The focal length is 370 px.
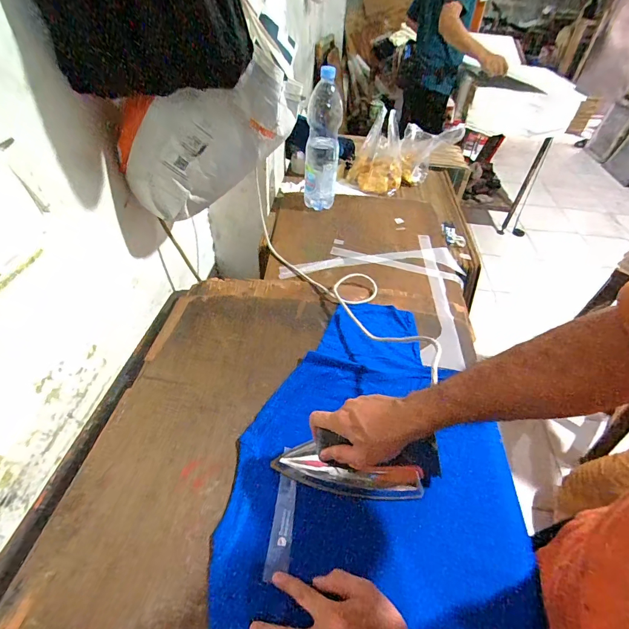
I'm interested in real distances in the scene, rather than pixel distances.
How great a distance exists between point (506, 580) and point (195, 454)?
432 millimetres

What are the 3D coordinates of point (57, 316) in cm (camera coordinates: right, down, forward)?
(-37.2, 0.3, 53.8)

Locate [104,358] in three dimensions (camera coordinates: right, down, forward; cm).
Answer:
(-36.9, 7.8, 65.4)

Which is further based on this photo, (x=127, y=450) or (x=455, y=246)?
(x=455, y=246)

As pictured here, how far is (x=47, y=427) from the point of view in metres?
0.54

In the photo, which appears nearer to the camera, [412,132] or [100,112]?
[100,112]

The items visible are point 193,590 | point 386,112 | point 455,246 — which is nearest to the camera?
point 193,590

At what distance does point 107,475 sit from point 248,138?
538mm

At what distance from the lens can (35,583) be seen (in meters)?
0.42

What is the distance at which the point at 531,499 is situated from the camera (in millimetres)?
1322

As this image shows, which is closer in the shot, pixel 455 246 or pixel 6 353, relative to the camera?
pixel 6 353

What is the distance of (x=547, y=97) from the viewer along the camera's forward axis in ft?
6.01

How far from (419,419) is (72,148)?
57.7 centimetres

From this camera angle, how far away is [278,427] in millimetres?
580

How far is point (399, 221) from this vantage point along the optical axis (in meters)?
1.04

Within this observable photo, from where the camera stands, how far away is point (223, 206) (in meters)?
1.02

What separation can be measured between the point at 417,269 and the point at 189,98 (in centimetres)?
60.7

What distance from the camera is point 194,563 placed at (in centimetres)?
45.2

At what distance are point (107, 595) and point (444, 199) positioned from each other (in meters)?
1.18

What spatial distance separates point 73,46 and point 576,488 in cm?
157.7

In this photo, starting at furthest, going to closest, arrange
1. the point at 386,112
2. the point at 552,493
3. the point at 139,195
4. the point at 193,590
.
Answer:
1. the point at 552,493
2. the point at 386,112
3. the point at 139,195
4. the point at 193,590

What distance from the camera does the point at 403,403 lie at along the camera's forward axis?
43.7cm

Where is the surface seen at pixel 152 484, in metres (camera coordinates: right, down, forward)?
(-0.226, 0.236, 0.517)
